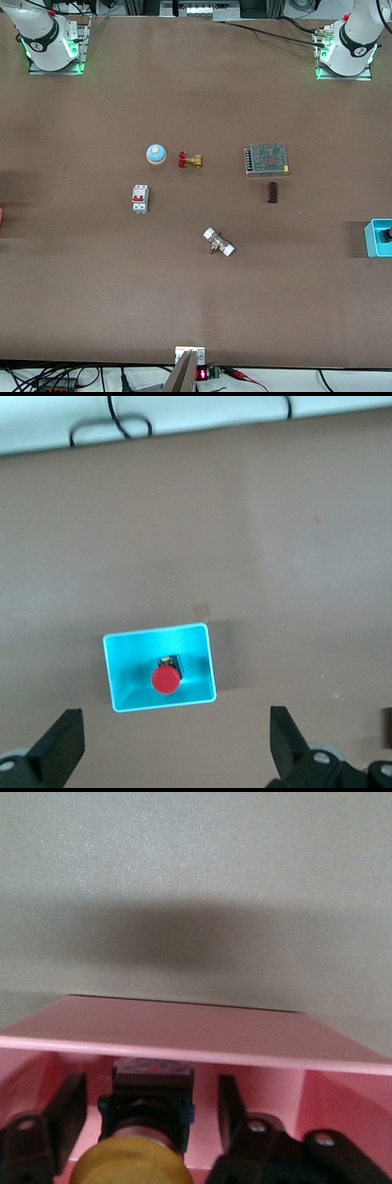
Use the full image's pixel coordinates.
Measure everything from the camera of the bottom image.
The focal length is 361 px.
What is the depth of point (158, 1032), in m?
0.13
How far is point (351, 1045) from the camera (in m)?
0.13
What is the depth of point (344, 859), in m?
0.17
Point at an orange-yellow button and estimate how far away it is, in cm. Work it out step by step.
Location: (140, 1160)
Edge pixels: (79, 1160), (183, 1160)
Span in the image = 183 - 79 = 104 px
Actual span ≈ 3.0 cm
Distance = focal length · actual span / span in the image = 361 · 3.0 / 104 = 10.4 cm
